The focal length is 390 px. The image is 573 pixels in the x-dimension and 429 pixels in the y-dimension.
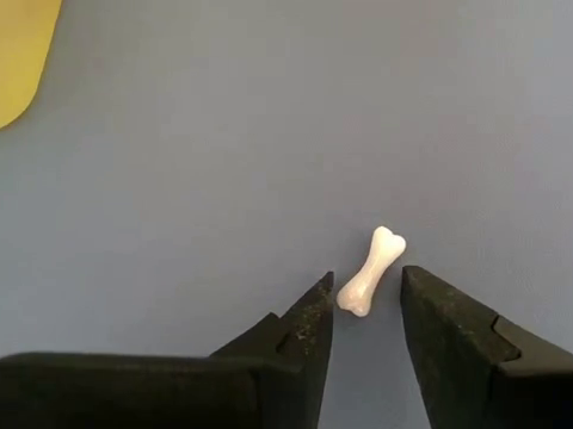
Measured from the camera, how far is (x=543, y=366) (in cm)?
5.3

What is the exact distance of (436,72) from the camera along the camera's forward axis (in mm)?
113

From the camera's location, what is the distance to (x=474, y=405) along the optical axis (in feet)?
0.20

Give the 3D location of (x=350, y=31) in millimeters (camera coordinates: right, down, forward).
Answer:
(20, -56, 118)

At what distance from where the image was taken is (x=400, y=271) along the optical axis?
10.3cm

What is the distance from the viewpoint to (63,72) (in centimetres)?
12.4

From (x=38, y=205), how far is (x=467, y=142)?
4.90 inches

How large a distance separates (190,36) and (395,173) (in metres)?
0.08

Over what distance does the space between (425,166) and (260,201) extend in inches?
1.90

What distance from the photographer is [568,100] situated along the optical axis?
0.351ft

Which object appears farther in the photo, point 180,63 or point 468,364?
point 180,63

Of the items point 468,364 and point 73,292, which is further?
point 73,292

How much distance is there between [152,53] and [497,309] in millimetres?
125

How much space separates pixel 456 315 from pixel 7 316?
0.12 metres

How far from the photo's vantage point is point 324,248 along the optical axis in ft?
0.35

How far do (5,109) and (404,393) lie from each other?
138mm

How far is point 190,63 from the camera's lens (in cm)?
12.1

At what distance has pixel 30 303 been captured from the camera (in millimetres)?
112

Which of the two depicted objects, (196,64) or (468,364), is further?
(196,64)

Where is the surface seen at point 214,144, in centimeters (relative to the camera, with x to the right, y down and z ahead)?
(-2.1, -2.0, 11.5)

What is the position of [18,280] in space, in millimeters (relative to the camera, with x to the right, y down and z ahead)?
(-73, 18, 114)

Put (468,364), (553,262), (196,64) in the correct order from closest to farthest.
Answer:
(468,364) < (553,262) < (196,64)

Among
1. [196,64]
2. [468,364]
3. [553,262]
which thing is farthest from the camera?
[196,64]
